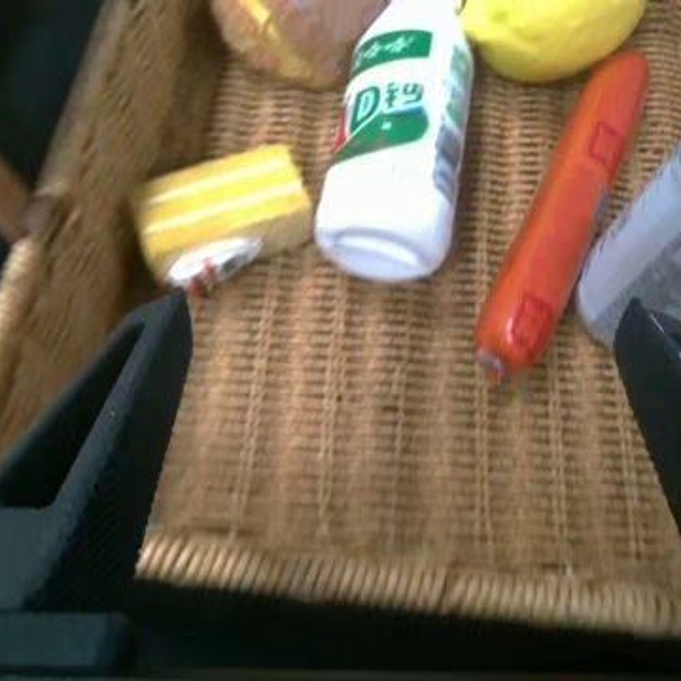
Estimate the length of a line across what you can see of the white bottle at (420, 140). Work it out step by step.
True size ≈ 4.8 cm
Endpoints: (341, 129), (464, 147)
Size in the image = √((464 − 341)² + (147 − 129)²) = 124 px
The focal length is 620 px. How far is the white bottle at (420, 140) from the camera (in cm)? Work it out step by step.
Distance = focal length × true size ÷ size in the image = 620 × 4.8 ÷ 124 = 24.0 cm
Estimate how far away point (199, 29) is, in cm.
28.8
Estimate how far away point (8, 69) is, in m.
0.287
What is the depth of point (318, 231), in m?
0.224
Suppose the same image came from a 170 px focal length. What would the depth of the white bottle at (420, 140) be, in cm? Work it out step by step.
Distance = focal length × true size ÷ size in the image = 170 × 4.8 ÷ 124 = 6.6 cm
